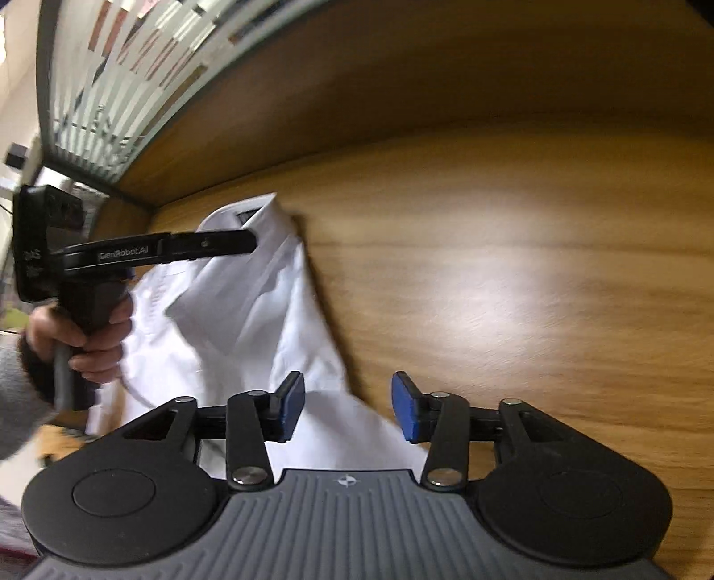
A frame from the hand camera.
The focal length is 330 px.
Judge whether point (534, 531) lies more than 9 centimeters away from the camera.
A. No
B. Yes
A
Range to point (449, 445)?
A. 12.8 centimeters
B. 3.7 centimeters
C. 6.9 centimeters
C
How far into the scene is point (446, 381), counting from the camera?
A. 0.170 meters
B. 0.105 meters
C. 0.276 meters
A
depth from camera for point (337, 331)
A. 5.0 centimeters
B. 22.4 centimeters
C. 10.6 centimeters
B
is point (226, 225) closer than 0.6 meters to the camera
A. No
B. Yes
B
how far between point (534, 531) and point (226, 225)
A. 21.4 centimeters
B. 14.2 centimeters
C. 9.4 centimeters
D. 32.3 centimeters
D
